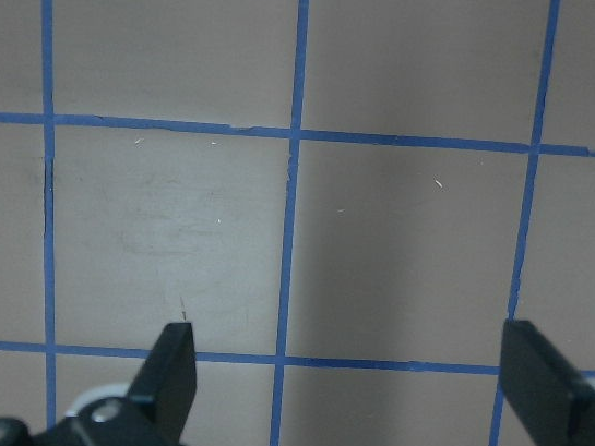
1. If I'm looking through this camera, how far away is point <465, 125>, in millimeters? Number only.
497
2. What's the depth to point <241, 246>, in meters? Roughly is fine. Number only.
0.52
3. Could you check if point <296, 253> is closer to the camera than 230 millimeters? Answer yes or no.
No.
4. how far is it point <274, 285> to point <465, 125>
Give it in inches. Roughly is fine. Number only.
10
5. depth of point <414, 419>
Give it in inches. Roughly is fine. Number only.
22
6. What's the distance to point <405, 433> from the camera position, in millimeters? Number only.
559
